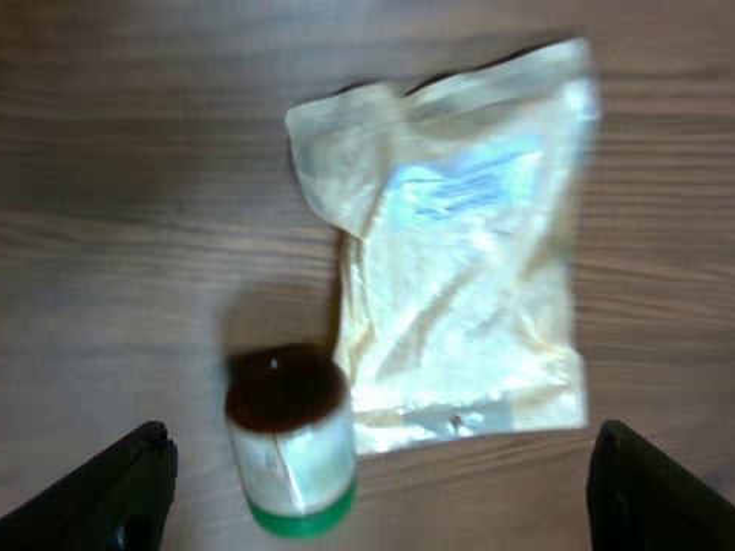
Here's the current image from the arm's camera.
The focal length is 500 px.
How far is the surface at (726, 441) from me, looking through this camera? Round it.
50 centimeters

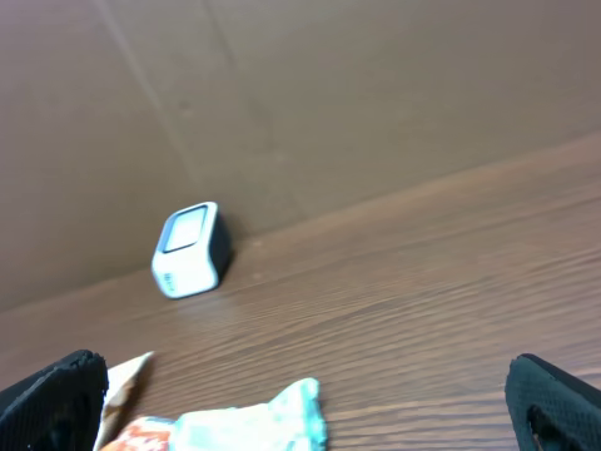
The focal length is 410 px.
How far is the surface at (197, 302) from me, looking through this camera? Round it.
56 centimeters

